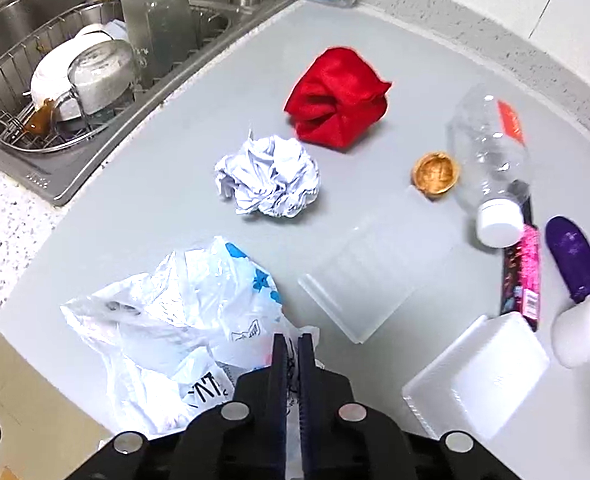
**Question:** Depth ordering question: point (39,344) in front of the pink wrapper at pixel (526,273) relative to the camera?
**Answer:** yes

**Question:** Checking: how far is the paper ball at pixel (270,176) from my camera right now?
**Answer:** The estimated depth of the paper ball at pixel (270,176) from the camera is 17.6 cm.

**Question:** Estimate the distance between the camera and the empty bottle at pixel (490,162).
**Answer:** In camera coordinates, the empty bottle at pixel (490,162) has a depth of 19.8 cm.

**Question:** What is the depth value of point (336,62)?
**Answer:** Point (336,62) lies at roughly 21.0 cm from the camera.

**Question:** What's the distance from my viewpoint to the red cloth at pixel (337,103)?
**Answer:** Along the camera's viewing axis, the red cloth at pixel (337,103) is 21.2 cm out.

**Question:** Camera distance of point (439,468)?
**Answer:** The camera sees point (439,468) at a depth of 6.0 cm.

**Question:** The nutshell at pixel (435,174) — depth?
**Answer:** From where the picture was taken, the nutshell at pixel (435,174) is about 23.3 cm away.

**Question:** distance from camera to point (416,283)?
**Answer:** From where the picture was taken, point (416,283) is about 19.9 cm away.

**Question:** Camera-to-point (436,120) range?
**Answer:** The camera sees point (436,120) at a depth of 28.1 cm.

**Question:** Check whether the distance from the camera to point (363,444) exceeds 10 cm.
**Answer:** no

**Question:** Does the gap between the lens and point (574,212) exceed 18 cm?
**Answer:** yes

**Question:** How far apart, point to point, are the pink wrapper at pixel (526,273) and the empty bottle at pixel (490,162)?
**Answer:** The estimated distance from the empty bottle at pixel (490,162) to the pink wrapper at pixel (526,273) is 7.7 cm.

